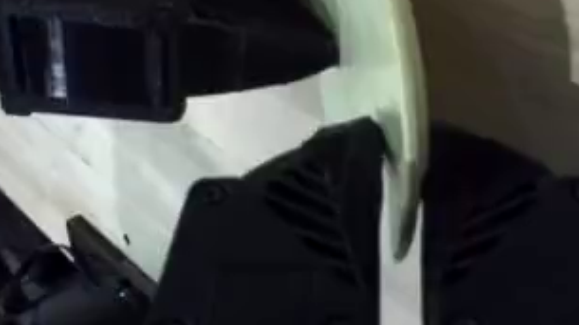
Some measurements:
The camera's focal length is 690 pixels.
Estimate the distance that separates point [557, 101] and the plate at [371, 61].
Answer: about 2.2in
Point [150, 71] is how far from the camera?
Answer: about 8.2in
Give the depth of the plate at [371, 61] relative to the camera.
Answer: about 7.6in
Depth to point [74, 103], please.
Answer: about 8.5in
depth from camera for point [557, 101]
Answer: about 7.5in
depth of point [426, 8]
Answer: about 8.5in
